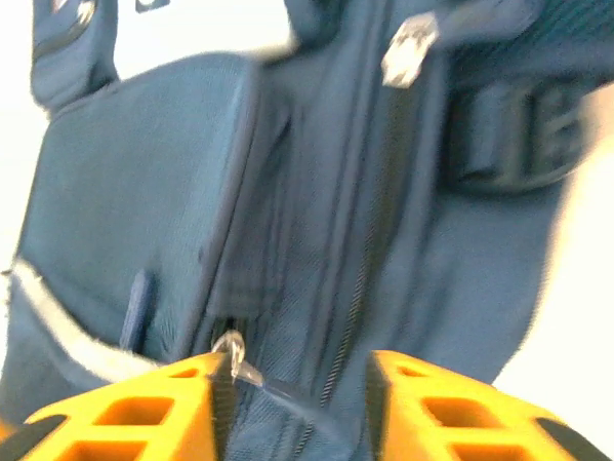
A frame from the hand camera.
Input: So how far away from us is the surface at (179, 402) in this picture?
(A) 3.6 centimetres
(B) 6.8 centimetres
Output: B
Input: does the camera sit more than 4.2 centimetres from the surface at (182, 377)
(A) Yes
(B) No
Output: A
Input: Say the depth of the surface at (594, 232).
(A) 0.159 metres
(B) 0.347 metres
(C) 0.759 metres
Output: A
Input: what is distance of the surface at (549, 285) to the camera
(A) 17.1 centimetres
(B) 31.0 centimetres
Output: A
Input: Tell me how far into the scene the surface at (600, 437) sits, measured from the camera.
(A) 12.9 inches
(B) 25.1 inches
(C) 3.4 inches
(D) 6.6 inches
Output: D
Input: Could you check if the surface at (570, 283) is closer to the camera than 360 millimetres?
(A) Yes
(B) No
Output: A
